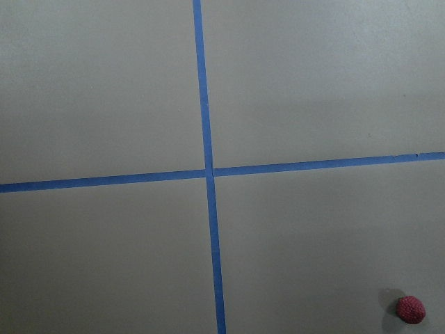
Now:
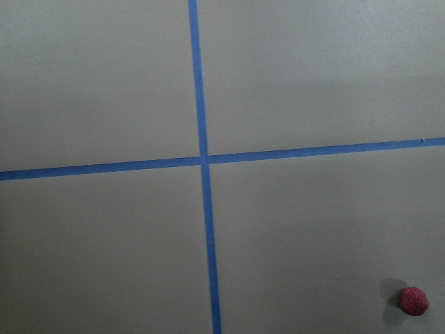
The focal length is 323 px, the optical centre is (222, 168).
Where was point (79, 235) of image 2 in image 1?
[89, 244]
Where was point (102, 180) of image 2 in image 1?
[112, 192]
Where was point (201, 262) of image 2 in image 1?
[206, 271]
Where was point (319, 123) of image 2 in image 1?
[318, 138]
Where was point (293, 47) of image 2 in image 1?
[294, 67]
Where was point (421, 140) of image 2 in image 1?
[416, 155]
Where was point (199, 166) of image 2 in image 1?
[204, 179]
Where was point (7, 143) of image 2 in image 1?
[22, 156]
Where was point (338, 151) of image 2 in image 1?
[337, 164]
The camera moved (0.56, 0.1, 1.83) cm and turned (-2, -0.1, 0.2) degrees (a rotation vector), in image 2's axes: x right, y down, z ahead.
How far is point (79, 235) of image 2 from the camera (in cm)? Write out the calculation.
In image 1: (89, 244)
Lens distortion: small
Corrected for the turn = (89, 244) rotated by (2, 0.1, -0.2) degrees = (91, 233)
Shift in x = 91 - 79 = 12 px
Pixels from centre = 91 - 222 = -131 px
Depth = (focal length * move right - pixels from centre * move ahead) / shift = (323 * 0.56 - (-131) * 1.83) / 12 = (180.88 - (-239.73)) / 12 = 420.61 / 12 = 35.1 cm
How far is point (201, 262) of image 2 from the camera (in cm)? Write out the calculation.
In image 1: (206, 271)
Lens distortion: small
Corrected for the turn = (206, 271) rotated by (2, 0.1, -0.2) degrees = (207, 259)
Shift in x = 207 - 201 = 6 px, too small to triangulate
Depth ~ 36.6 cm
